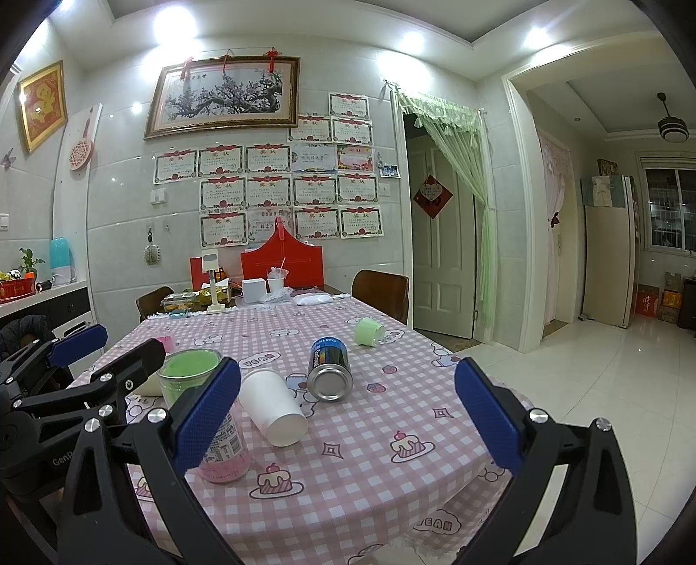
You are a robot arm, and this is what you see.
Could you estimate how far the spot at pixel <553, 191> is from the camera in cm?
Roughly 181.4 centimetres
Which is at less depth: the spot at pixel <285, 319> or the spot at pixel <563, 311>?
The spot at pixel <285, 319>
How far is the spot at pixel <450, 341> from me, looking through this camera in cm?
Roughly 234.7 centimetres
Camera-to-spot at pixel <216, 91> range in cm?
Roughly 119.1 centimetres
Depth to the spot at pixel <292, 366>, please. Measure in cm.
Roughly 49.3 centimetres
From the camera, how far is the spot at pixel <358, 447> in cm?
Roughly 26.8 centimetres
